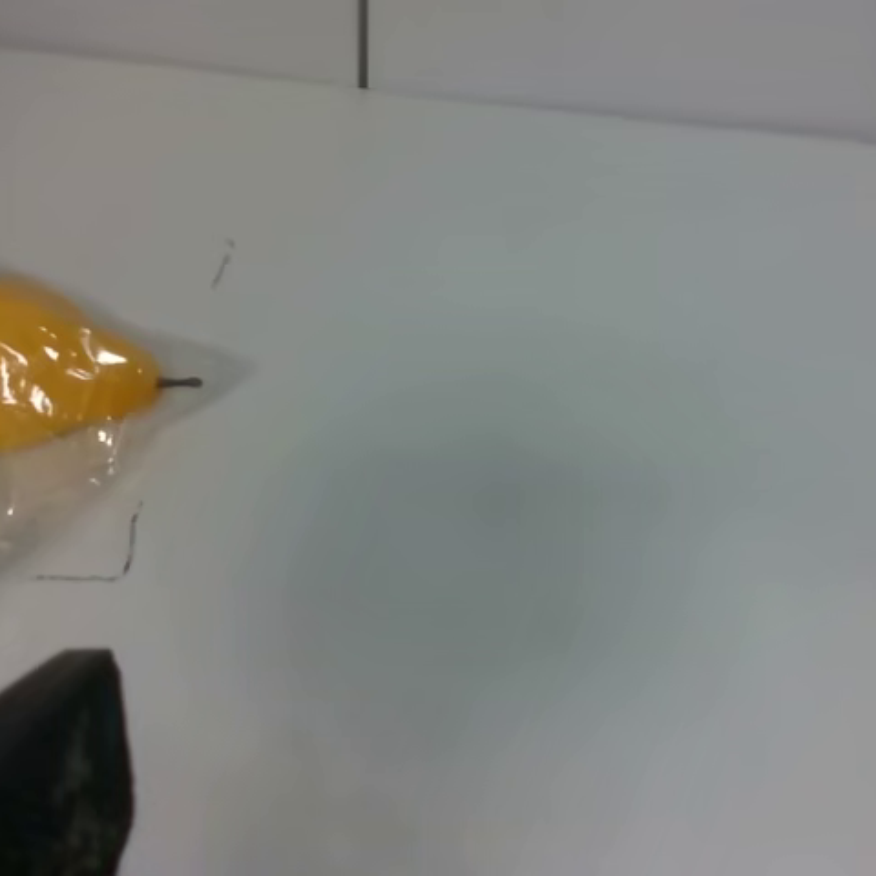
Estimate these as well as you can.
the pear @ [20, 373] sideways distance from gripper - Left 20 cm.
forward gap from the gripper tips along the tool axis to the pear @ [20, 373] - 35 cm.
